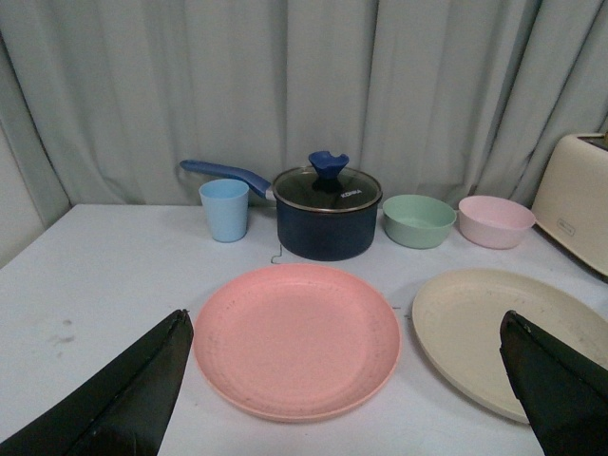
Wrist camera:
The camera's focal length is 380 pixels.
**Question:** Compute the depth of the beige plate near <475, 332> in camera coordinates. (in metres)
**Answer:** 0.440 m.

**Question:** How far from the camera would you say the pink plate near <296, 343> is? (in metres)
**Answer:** 0.431 m.

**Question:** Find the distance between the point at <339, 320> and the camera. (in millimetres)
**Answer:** 462 mm.

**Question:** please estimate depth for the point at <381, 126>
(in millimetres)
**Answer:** 608 mm.

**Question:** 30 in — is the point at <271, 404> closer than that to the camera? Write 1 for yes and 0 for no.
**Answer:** 1

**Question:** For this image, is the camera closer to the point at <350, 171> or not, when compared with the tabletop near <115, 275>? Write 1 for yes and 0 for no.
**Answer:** 0

